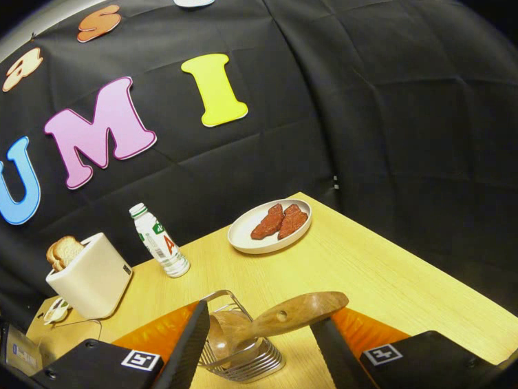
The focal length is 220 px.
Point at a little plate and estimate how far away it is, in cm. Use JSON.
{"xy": [255, 246], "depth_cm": 43.7}
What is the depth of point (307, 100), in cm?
79.0
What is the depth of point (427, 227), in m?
0.631
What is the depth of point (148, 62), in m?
0.561
